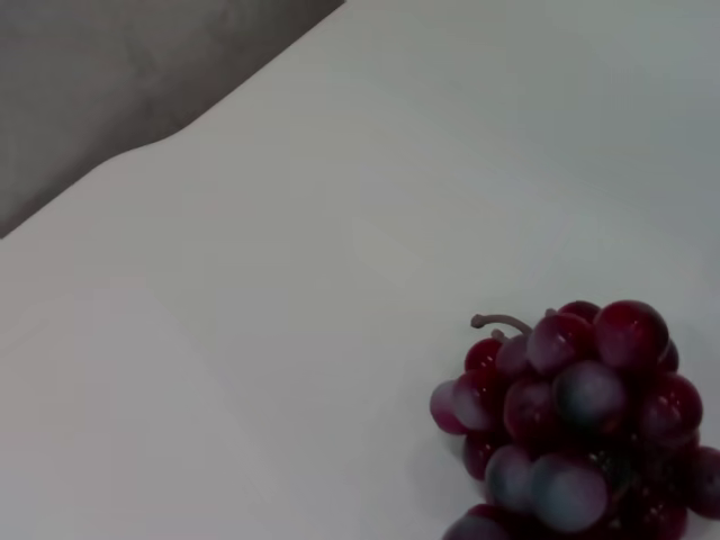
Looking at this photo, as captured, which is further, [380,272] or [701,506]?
[380,272]

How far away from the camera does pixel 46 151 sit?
0.390 metres

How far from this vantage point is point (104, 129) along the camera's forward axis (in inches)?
15.80

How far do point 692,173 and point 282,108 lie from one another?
0.205 m

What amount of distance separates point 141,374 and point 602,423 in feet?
0.654

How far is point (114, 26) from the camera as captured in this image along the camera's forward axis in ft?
1.235

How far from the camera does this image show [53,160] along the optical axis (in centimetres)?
39.5

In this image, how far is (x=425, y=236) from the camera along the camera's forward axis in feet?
0.970

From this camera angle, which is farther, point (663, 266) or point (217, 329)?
point (217, 329)

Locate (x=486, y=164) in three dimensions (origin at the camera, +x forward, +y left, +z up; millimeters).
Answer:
(308, -60, 49)

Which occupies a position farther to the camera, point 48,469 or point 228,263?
point 228,263

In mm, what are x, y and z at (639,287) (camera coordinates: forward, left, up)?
(253, -105, -5)

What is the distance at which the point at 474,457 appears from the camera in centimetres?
21.4

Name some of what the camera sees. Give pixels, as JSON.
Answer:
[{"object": "grape", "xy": [574, 423]}]

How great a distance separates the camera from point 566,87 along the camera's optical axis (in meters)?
0.319

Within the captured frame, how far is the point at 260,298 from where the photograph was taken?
305 millimetres

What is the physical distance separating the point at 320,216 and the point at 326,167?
3.1cm

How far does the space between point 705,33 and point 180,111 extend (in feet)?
0.936
